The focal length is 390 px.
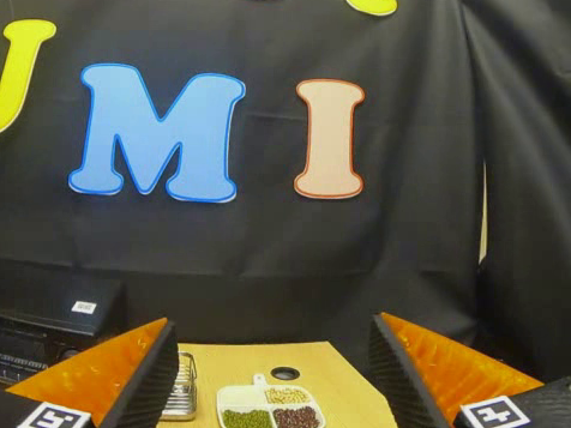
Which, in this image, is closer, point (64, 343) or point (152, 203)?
point (64, 343)

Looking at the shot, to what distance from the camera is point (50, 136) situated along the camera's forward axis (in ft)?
2.18

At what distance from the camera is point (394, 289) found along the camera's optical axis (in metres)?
0.86

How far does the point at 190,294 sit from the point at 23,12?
0.81 metres

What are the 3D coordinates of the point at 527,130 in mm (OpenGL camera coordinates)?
(563, 197, -746)

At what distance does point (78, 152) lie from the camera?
684 millimetres

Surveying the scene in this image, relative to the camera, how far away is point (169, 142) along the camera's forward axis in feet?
2.37

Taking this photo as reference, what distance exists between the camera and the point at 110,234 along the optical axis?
2.342 ft

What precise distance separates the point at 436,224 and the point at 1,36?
1130 millimetres

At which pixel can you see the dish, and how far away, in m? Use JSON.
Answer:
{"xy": [270, 413], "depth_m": 0.506}

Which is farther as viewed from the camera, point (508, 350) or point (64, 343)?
point (508, 350)

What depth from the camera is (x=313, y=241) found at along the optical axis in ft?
2.69

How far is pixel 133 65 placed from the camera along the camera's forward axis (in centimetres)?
68.9

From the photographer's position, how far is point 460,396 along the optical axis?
9.2cm

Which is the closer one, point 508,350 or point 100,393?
point 100,393

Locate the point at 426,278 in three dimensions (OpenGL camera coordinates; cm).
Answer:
(33.7, -18.4, -87.5)

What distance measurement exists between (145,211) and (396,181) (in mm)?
555

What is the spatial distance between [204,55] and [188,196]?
1.096 feet

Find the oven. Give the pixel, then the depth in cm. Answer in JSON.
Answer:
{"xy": [12, 329], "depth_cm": 37.1}
